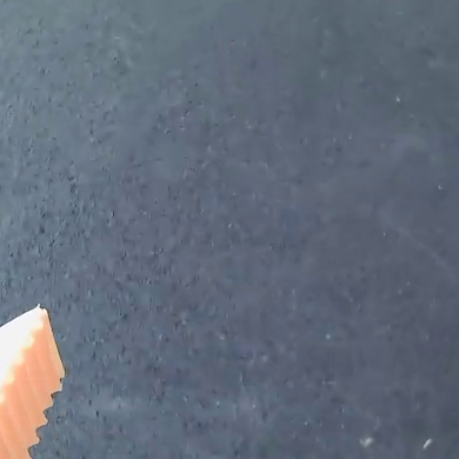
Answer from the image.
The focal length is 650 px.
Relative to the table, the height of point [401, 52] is zero centimetres.
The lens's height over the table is twenty-seven centimetres.
